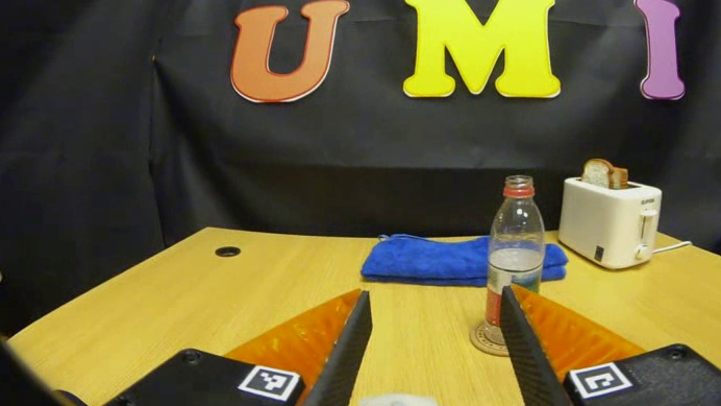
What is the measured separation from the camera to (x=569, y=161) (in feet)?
1.876

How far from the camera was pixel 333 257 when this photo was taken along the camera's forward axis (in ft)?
2.034

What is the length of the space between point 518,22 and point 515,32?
0.096 ft

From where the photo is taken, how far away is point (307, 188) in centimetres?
72.5

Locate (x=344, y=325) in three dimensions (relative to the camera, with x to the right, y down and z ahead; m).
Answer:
(-0.009, 0.055, 0.125)

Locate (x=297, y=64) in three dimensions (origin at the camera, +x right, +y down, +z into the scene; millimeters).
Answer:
(-155, -339, 677)

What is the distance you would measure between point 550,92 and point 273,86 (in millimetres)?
599

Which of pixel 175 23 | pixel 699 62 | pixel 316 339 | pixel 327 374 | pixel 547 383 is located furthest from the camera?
pixel 175 23

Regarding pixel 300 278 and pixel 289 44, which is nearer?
pixel 300 278

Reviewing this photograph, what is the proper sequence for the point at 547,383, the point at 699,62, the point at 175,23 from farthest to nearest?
the point at 175,23
the point at 699,62
the point at 547,383

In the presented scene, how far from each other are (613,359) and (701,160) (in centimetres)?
82.4

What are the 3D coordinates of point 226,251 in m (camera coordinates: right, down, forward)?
(-0.275, 0.116, 0.637)

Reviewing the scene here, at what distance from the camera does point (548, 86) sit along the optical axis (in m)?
0.543

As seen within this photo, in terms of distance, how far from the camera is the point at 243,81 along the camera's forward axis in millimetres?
706

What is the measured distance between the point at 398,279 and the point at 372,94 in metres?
0.410

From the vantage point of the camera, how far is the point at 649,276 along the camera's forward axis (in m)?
0.378

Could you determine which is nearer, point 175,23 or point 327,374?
point 327,374

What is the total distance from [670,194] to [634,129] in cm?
20.9

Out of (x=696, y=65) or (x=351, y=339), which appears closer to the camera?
(x=351, y=339)

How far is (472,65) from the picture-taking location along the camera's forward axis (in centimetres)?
57.9

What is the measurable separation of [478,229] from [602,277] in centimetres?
29.4

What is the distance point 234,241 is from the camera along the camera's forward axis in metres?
0.689

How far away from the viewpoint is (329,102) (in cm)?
67.1
